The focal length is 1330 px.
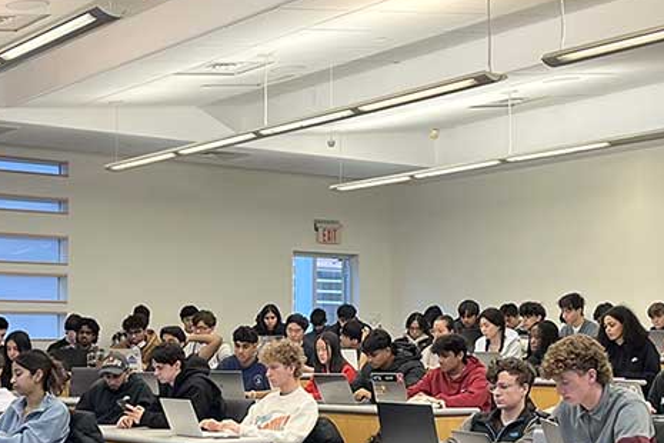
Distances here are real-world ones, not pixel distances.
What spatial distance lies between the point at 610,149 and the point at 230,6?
4725mm

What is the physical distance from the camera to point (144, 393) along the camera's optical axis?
25.6 feet

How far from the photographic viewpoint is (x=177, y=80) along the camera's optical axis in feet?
39.6

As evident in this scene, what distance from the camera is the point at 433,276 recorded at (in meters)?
17.2

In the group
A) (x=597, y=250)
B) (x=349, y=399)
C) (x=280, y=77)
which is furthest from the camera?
(x=597, y=250)

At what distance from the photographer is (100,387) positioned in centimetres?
796

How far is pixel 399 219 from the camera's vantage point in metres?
17.9

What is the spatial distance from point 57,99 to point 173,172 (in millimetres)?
3302

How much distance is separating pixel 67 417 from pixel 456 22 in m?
4.97

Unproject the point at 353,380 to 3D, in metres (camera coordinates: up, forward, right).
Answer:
(-1.33, 11.10, 0.18)

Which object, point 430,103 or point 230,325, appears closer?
point 430,103

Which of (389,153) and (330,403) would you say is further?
(389,153)

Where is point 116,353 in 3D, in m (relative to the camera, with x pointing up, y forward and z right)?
(-1.05, 10.48, -1.72)

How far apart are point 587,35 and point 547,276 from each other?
5303mm

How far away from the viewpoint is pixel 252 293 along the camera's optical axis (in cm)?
1631

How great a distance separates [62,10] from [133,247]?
20.7ft

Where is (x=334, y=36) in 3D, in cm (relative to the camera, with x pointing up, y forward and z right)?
(143, 1035, 2)

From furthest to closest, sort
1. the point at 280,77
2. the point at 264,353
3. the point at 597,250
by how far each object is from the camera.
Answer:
the point at 597,250, the point at 280,77, the point at 264,353

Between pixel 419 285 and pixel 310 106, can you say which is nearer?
pixel 310 106

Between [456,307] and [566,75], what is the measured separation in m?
4.85

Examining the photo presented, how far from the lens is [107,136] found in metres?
13.7

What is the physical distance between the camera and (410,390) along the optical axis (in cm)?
938

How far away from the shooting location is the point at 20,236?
14.4m
